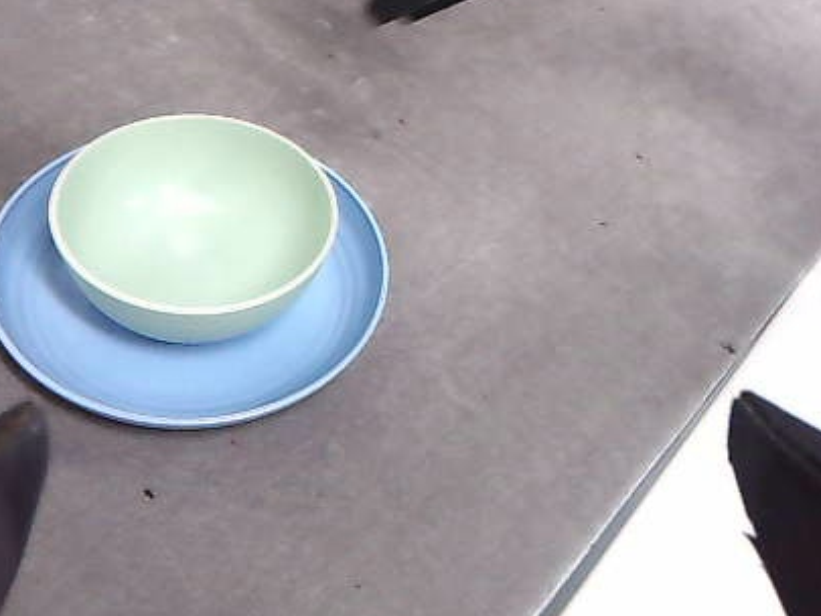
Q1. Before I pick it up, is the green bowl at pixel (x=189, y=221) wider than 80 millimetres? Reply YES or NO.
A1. YES.

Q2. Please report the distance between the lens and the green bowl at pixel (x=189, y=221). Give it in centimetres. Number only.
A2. 51.2

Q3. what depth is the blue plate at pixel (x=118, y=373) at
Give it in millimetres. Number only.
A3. 442

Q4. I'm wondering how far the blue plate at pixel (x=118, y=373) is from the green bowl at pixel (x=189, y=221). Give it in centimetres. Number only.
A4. 10.2

